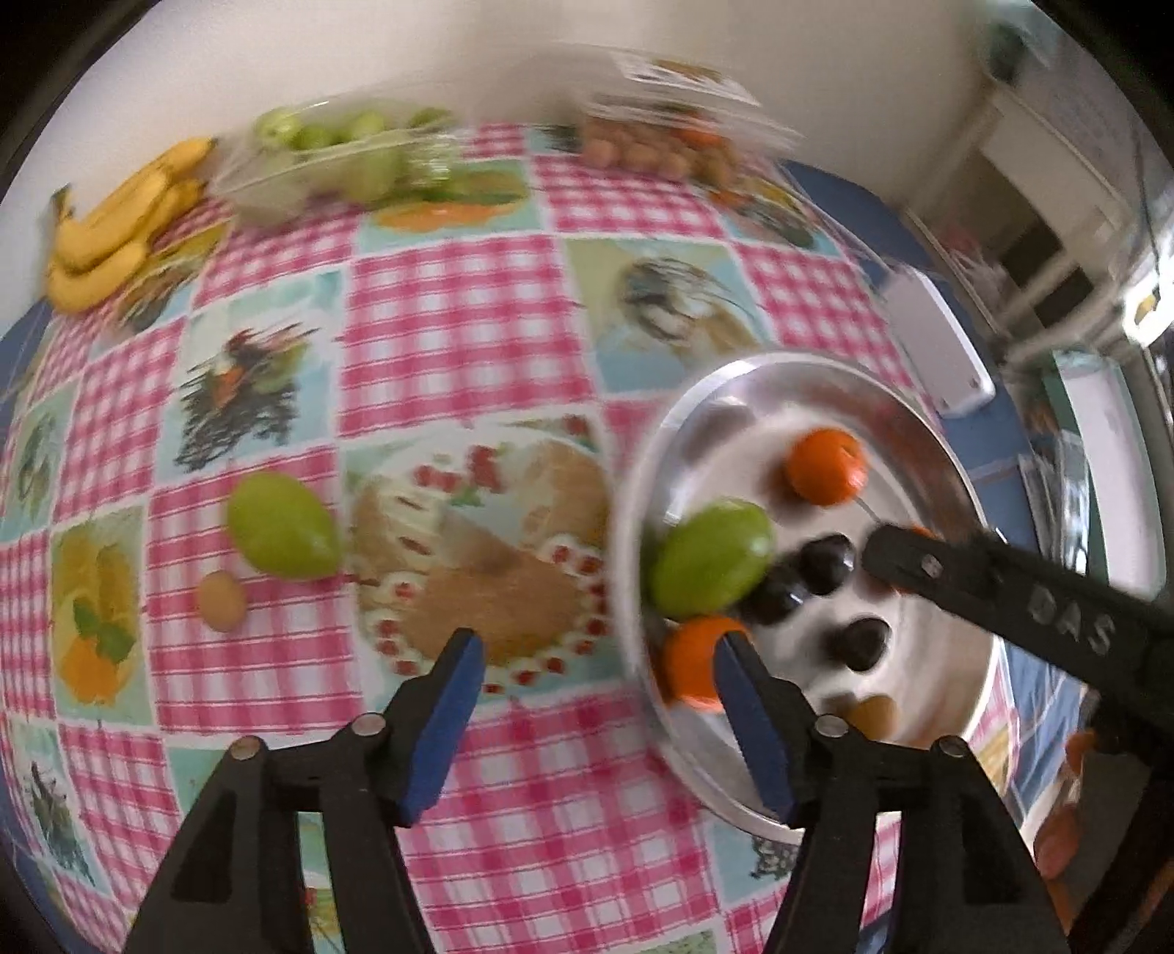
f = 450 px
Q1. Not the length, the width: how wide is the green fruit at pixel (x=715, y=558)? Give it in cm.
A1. Around 3.7 centimeters, I'd say.

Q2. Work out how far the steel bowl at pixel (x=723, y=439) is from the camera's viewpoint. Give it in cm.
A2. Estimated at 20.3 centimeters.

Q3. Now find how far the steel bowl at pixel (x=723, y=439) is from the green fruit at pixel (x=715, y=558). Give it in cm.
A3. It's about 6.9 centimeters.

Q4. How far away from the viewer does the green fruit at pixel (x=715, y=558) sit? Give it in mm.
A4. Roughly 160 millimeters.

